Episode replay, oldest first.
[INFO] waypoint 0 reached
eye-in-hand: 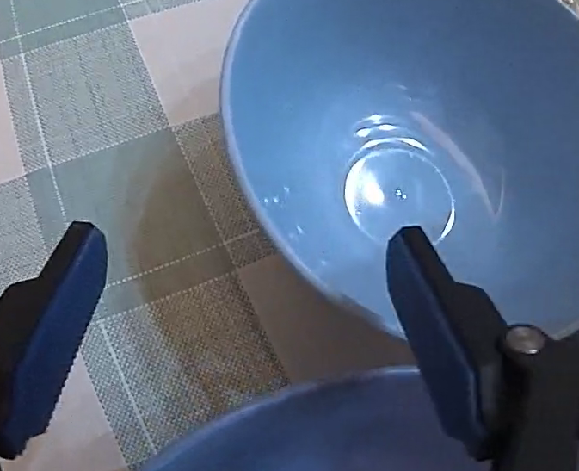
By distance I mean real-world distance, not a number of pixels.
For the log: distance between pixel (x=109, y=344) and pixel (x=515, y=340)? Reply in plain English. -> 21.9 centimetres or so.
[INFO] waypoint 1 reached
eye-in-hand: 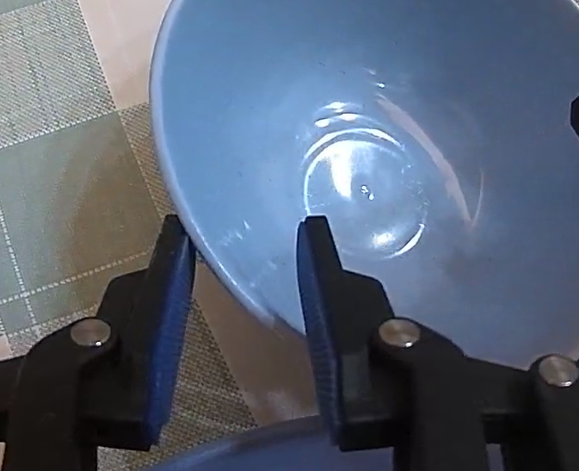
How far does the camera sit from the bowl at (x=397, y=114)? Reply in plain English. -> 25.2 centimetres.
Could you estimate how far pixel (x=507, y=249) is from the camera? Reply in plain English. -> 22.9 centimetres.
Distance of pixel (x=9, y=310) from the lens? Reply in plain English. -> Maybe 22.1 centimetres.
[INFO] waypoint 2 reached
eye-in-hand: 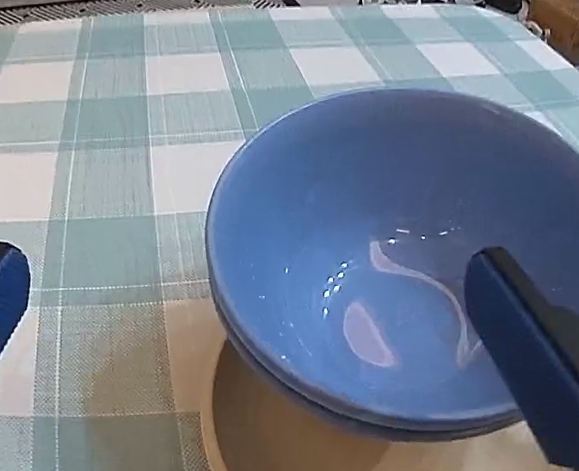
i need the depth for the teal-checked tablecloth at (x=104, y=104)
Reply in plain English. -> Maybe 54.6 centimetres.
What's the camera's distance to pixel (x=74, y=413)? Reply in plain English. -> 31.2 centimetres, roughly.
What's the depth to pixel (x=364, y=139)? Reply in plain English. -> Around 31.0 centimetres.
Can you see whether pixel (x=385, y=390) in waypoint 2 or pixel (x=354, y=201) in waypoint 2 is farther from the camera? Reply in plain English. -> That's pixel (x=354, y=201) in waypoint 2.
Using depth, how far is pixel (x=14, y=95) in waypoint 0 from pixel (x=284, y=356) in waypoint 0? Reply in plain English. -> Around 22.4 centimetres.
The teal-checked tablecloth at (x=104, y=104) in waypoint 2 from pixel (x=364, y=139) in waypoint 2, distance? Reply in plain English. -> About 35.3 centimetres.
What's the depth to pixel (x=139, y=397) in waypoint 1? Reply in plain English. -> I'd estimate 8.0 centimetres.
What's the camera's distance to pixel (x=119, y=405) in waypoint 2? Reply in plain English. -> 32.3 centimetres.
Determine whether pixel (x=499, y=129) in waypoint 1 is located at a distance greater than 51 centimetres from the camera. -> no
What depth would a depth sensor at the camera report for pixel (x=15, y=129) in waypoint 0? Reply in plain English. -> Its depth is about 28.3 centimetres.
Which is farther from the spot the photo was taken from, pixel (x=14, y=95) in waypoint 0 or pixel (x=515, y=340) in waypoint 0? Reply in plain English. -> The more distant is pixel (x=14, y=95) in waypoint 0.
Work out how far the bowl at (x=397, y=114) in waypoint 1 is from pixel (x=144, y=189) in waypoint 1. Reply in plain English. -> roughly 13.0 centimetres
